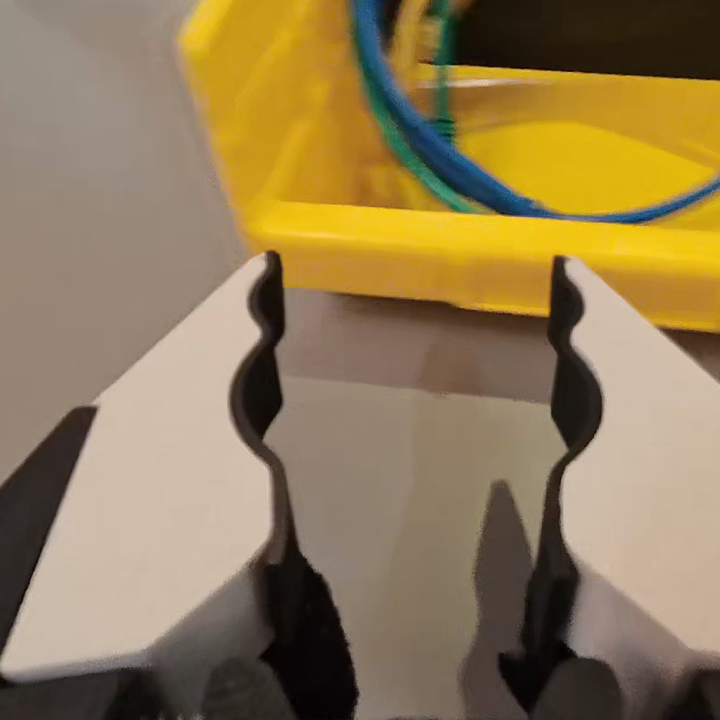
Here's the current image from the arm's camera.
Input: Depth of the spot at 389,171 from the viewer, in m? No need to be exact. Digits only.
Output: 0.27
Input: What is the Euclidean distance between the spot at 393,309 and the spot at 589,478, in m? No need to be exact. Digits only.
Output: 0.16
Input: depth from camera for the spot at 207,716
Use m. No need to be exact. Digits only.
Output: 0.07
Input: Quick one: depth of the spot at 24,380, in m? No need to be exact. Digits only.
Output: 0.24
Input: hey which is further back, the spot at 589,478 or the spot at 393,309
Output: spot at 393,309
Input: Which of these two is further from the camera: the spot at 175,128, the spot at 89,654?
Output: spot at 175,128
